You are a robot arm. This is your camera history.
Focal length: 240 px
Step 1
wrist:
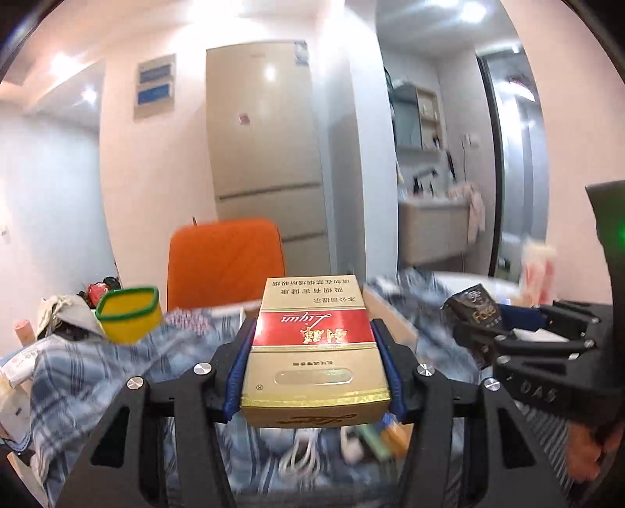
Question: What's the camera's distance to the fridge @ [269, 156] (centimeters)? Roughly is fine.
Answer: 100 cm.

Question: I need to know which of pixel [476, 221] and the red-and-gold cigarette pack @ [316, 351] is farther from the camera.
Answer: Pixel [476, 221].

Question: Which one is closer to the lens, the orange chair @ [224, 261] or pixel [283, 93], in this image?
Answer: The orange chair @ [224, 261].

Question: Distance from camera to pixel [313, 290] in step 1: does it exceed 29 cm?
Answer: No.

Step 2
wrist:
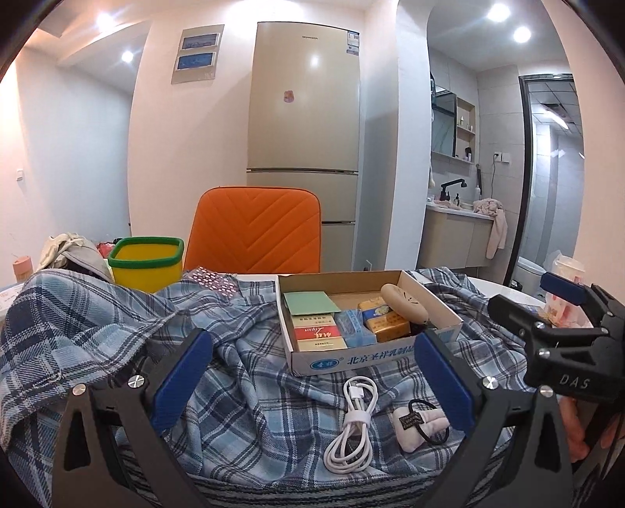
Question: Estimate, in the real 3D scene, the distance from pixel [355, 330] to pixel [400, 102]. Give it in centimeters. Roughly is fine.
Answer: 130 cm.

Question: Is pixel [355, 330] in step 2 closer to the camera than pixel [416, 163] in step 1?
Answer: Yes.

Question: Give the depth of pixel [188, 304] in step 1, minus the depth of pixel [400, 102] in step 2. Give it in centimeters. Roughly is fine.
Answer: -44 cm.

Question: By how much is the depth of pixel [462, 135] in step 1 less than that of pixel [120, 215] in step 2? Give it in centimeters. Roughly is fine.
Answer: 81 cm.

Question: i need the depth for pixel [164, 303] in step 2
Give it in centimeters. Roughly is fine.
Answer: 26 cm.

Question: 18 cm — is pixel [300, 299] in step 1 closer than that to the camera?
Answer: Yes.

